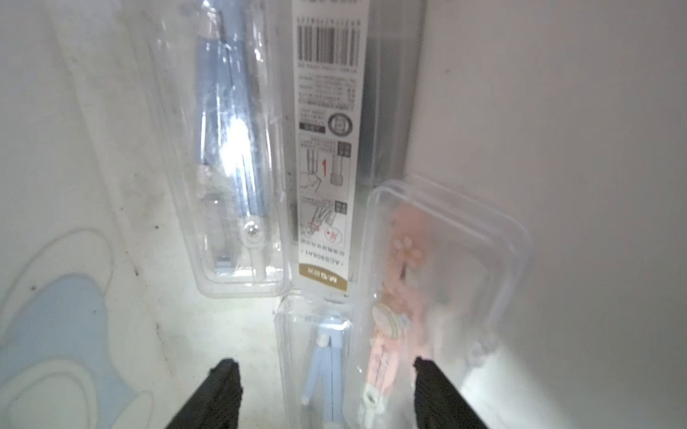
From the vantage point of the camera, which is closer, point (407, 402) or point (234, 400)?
point (234, 400)

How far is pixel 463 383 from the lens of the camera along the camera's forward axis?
0.418ft

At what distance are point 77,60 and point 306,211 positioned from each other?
0.310 ft

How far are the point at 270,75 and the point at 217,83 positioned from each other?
0.070ft

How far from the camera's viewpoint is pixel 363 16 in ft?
0.276

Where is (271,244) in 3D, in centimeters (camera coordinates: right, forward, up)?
(-3.4, 14.2, -1.3)

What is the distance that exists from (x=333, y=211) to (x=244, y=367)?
12.7 centimetres

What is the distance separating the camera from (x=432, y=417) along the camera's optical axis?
84 mm

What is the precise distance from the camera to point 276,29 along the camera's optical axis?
0.311 feet

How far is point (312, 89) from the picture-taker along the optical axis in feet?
0.319

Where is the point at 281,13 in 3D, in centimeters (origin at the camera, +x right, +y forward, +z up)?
(-1.9, 9.1, 5.7)

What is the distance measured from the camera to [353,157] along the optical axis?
10.5 cm

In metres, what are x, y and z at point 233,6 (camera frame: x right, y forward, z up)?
(-0.035, 0.095, 0.062)

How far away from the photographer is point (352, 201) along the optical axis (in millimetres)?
114

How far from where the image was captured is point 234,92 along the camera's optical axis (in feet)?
0.358

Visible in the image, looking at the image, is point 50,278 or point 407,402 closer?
point 50,278

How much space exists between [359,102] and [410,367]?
10.3 cm

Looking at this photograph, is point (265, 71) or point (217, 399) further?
point (265, 71)

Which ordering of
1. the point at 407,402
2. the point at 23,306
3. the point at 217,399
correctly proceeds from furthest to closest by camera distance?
the point at 407,402 > the point at 23,306 > the point at 217,399

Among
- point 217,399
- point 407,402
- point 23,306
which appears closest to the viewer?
point 217,399

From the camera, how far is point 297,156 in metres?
0.112

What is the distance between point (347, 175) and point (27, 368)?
0.130 metres
